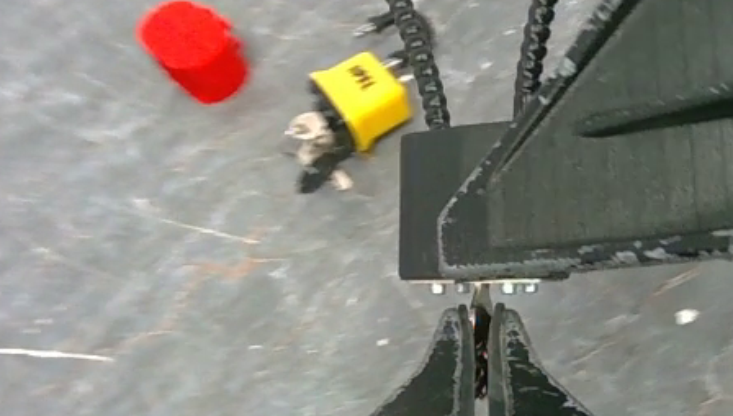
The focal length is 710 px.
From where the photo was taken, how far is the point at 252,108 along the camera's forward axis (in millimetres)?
428

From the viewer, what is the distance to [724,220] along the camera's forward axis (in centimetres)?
10.2

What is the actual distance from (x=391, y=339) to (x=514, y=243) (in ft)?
0.68

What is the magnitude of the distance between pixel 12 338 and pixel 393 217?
0.21 m

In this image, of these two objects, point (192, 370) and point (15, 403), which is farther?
point (15, 403)

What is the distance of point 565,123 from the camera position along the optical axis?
0.396ft

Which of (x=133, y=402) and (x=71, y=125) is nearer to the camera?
(x=133, y=402)

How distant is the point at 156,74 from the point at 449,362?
0.40 metres

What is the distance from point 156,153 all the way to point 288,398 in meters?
0.18

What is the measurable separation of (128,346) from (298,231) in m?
0.10

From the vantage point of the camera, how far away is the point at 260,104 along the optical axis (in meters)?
0.43

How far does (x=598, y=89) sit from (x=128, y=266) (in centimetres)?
32.6

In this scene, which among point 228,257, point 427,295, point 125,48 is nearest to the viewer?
point 427,295

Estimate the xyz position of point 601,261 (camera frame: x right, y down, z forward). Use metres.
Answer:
(0.039, 0.009, 0.114)

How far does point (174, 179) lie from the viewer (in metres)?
0.42

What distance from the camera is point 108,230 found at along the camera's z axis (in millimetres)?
415

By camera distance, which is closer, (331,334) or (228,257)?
(331,334)

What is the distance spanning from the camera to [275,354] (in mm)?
341

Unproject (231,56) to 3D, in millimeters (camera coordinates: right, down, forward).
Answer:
(-74, -85, 427)

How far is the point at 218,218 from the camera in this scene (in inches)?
15.52

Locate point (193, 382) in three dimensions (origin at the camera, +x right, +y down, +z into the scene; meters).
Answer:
(-0.079, 0.082, 0.348)

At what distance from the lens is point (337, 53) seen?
0.43 metres

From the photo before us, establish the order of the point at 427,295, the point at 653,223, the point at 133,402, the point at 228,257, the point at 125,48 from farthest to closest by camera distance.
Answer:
the point at 125,48
the point at 228,257
the point at 133,402
the point at 427,295
the point at 653,223
